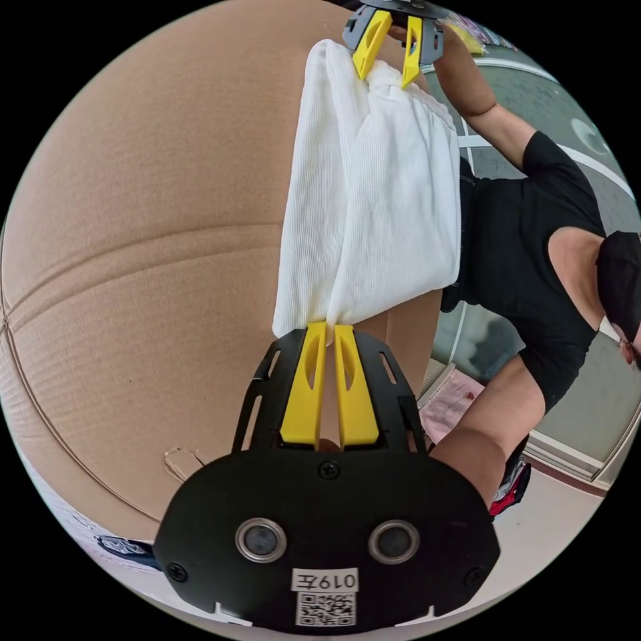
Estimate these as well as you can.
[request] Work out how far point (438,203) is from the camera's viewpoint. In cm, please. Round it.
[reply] 24 centimetres
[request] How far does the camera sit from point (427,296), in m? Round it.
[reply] 0.45 metres
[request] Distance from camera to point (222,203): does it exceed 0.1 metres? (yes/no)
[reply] yes
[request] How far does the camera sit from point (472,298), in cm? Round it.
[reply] 56 centimetres
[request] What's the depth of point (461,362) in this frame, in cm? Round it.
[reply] 157 centimetres
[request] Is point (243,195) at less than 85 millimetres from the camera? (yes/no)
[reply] no
